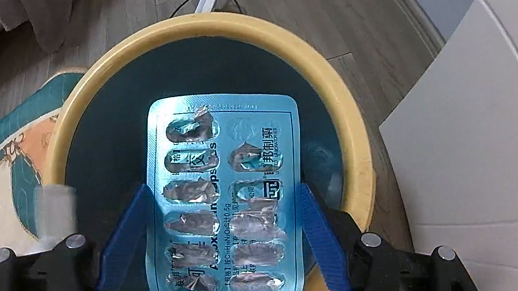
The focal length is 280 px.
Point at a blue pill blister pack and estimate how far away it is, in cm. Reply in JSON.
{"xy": [223, 249], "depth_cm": 10.2}
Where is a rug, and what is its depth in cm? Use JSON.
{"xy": [2, 201], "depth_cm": 25.5}
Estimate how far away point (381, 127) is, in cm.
38.7
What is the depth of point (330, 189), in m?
0.178
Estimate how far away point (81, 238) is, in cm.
7.3
